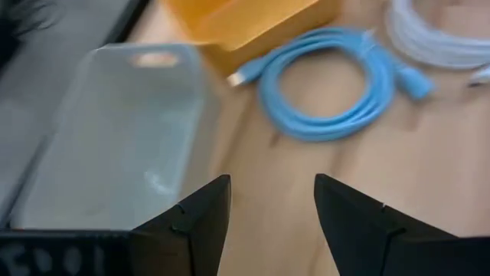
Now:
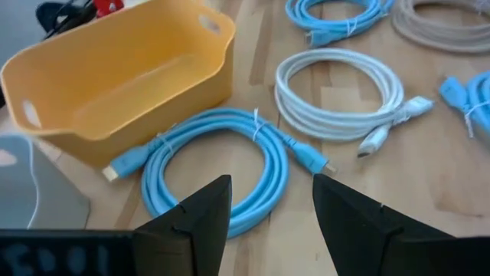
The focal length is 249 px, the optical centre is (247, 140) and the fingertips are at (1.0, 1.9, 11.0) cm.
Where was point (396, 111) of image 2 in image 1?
out of view
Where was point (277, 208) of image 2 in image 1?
[375, 123]
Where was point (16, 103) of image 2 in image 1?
[177, 15]
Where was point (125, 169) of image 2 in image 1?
[247, 77]
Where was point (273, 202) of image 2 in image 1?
[371, 117]
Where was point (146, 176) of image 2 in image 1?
[263, 85]
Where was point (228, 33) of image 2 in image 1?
out of view
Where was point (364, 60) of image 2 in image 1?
out of view
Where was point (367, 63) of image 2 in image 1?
out of view
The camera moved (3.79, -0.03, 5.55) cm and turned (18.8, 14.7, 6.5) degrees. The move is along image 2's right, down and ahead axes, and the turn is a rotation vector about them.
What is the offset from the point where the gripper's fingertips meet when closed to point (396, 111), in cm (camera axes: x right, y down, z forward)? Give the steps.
Match in image 1: out of view, so can't triangulate
Depth by eye ~ 25.3 cm
Right of the camera ~ 15.3 cm
Down from the camera ~ -2.9 cm
Offset = (right, down, depth) - fingertips = (15.3, -2.9, 25.3) - (1.0, 1.9, 11.0) = (14.3, -4.8, 14.3) cm
Would the fingertips close on that exact spot? no
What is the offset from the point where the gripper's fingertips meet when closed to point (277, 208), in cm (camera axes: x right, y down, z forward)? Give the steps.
Match in image 1: (375, 123)
Lens distortion: small
Corrected for the turn = (375, 123) rotated by (-18.8, -14.7, -6.5) degrees = (306, 194)
Shift in x = 306 - 277 = 29 px
Pixels from centre = 306 - 247 = 59 px
Depth = (focal length * move right - pixels from centre * move ahead) / shift = (249 * 3.79 - 59 * 5.55) / 29 = (943.71 - 327.45) / 29 = 616.26 / 29 = 21.3 cm
Right of the camera = (x - centre x) * depth / focal length = (277 - 247) * 21.3 / 249 = 2.6 cm
Down from the camera = (y - centre y) * depth / focal length = (208 - 140) * 21.3 / 249 = 5.8 cm
Offset = (right, down, depth) - fingertips = (2.6, 5.8, 21.3) - (1.0, 1.9, 11.0) = (1.6, 3.9, 10.3) cm
Would the fingertips close on that exact spot? no
